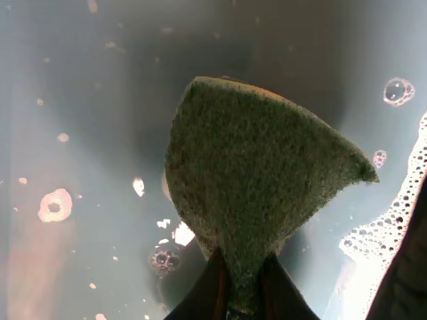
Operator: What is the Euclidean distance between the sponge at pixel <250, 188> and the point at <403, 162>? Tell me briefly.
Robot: About 0.074 meters.
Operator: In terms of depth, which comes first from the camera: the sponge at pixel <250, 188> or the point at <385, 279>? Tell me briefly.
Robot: The sponge at pixel <250, 188> sits closer.
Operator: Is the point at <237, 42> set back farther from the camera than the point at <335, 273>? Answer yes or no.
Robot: No.
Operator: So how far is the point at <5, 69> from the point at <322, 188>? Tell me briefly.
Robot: They're about 0.107 meters apart.
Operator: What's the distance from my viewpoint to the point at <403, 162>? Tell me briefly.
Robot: 0.111 meters.
